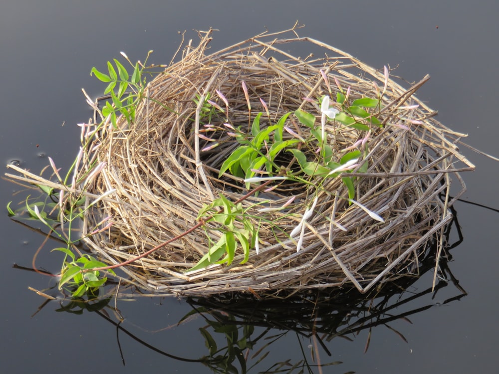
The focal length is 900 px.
Operator: Measure the width of the green leaf cluster near column 227, row 232 from the image. In mm, please. Just the number.
Robot: 31
Operator: Work out how long the white flower near column 303, row 225 is. In mm, please. Just the number.
Robot: 28
